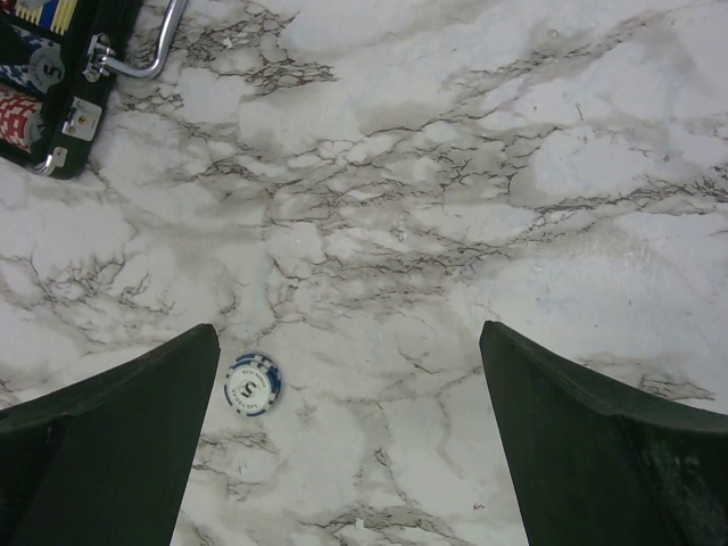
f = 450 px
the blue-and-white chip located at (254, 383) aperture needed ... 4.1 centimetres
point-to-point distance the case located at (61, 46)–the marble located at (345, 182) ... 22.4 centimetres
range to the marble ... 30.8 centimetres
